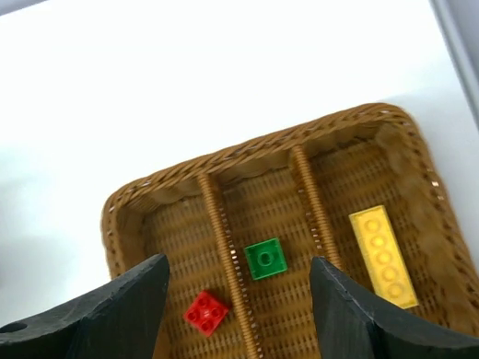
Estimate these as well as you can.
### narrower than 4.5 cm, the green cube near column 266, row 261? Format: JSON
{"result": true}

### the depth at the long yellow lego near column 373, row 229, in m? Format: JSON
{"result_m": 0.334}

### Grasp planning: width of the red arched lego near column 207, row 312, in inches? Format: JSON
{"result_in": 1.2}

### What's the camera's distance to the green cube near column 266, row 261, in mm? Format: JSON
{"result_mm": 338}

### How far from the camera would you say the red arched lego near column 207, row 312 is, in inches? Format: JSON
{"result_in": 13.2}

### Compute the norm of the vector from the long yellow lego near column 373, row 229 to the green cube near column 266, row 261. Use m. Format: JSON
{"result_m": 0.103}

